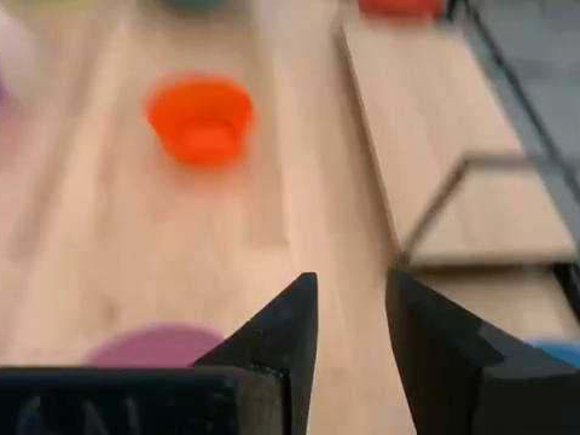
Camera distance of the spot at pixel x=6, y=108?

17.6 in

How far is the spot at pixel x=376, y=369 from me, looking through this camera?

13.1 in

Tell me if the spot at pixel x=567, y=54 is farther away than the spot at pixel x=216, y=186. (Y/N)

Y

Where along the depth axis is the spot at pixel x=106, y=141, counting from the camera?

17.2 in

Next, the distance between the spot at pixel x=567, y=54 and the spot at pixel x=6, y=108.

102.6 in

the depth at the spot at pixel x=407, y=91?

18.4 in

